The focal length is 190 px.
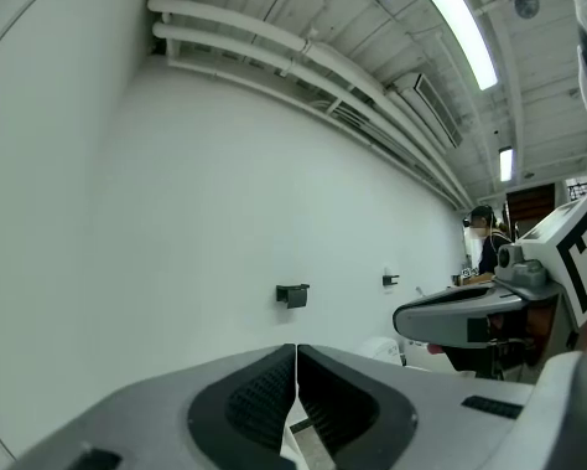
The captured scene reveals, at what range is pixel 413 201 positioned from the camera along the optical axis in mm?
2297

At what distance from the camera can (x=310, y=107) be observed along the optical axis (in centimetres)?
137.3

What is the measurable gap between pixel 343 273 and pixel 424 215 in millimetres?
1993

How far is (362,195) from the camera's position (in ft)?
5.41

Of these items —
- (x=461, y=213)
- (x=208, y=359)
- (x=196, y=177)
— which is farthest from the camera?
(x=461, y=213)

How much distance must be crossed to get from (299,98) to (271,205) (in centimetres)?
105.9

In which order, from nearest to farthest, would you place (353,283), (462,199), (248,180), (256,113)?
1. (248,180)
2. (256,113)
3. (353,283)
4. (462,199)

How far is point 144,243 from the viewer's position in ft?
2.40

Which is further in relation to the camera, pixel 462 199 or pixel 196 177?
pixel 462 199

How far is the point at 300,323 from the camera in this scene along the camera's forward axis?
1.09m

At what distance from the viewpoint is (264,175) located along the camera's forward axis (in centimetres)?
114.6

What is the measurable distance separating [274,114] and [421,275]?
7.977 feet

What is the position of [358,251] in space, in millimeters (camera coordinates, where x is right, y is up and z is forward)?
(534, -127, 1487)

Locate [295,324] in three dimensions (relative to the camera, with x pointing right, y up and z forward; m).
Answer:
(0.012, -0.545, 1.065)

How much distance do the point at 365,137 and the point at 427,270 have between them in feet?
6.34

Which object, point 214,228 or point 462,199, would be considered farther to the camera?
point 462,199

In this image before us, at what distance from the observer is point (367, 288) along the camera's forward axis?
1.48m

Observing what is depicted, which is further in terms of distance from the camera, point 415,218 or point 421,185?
point 421,185

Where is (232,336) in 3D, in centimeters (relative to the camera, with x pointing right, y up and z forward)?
(-32.0, -52.3, 85.9)

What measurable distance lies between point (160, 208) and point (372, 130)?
1.98m

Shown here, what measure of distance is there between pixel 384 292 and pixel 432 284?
4.571ft

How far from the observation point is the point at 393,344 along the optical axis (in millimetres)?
1114

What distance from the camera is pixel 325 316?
3.914 feet
